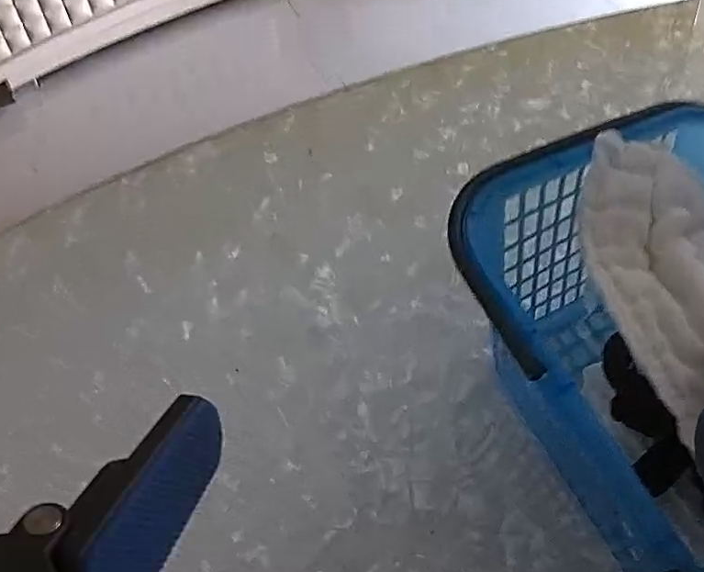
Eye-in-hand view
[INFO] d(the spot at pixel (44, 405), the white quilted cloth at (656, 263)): 37.0 cm.
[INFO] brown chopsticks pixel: Brown chopsticks not found.
